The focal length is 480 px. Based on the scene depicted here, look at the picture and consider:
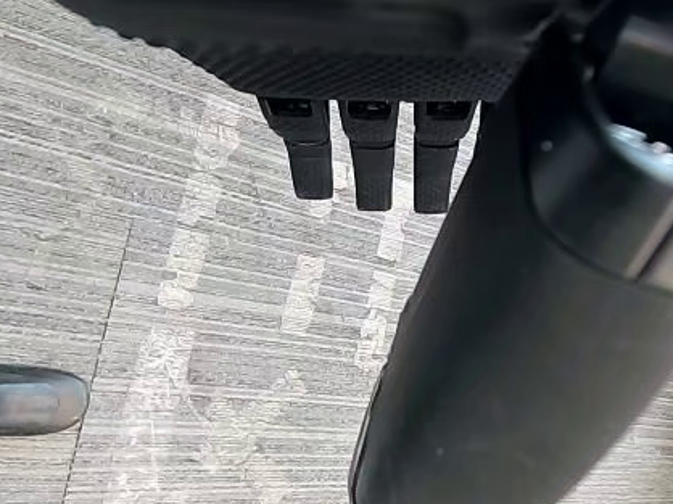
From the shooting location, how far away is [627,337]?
5.0 cm

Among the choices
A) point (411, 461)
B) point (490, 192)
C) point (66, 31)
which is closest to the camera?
point (490, 192)

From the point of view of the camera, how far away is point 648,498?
1.015 meters

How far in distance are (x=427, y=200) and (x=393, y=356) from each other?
106 mm

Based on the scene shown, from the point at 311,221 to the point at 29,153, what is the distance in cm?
32.5

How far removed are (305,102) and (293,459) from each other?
648mm

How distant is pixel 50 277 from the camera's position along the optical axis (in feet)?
1.859

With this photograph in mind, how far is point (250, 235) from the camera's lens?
65.5cm

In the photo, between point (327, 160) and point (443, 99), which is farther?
point (327, 160)

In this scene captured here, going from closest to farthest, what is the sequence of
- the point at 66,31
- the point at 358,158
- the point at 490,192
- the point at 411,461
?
the point at 490,192, the point at 411,461, the point at 358,158, the point at 66,31

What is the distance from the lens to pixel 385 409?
0.255ft

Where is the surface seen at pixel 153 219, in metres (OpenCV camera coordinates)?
(-0.215, -0.040, 0.608)

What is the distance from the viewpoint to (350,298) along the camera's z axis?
0.716 metres

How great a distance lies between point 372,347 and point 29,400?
413 millimetres

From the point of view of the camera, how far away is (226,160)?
0.641m

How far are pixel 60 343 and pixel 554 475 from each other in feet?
1.985

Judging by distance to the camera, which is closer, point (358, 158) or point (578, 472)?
point (578, 472)

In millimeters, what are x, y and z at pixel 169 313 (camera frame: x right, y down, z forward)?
(-198, 73, 616)

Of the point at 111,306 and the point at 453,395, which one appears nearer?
the point at 453,395

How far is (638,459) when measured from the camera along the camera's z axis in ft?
3.290

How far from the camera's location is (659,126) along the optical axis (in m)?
0.047

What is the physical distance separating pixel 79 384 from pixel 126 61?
1.215 ft

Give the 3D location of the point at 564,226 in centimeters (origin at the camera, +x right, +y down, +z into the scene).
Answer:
(2.4, -0.3, 4.7)
